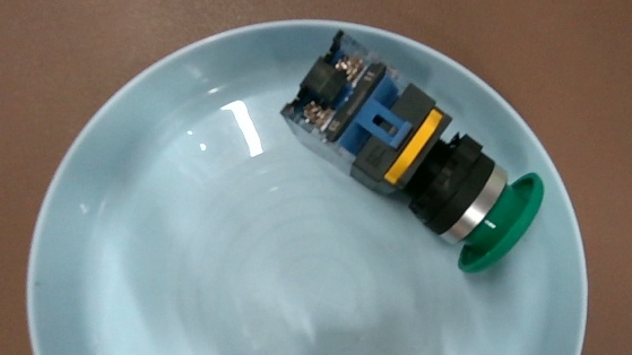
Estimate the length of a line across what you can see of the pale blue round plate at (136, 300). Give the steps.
Physical span ≈ 17.9 cm
Edges: (31, 253), (578, 227)
Span in the image = √((578 − 31)² + (253 − 227)²) = 548 px
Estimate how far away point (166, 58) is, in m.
0.137
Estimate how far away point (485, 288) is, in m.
0.163
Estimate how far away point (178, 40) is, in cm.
15.7
